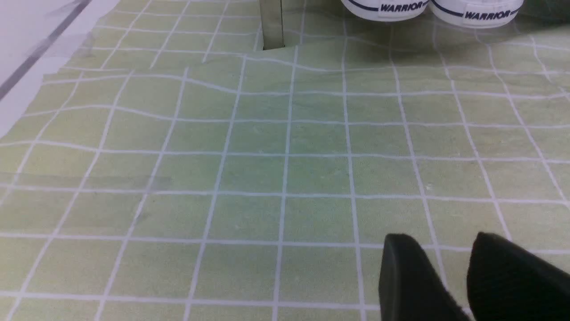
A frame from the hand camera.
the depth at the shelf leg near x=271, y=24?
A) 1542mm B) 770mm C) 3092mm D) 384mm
D
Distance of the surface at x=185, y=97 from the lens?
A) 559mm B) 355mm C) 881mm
B
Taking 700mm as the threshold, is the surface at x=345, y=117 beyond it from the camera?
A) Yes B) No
B
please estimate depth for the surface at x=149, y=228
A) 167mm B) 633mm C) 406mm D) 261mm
D
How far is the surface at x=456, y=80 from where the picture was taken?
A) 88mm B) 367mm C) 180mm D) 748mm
B
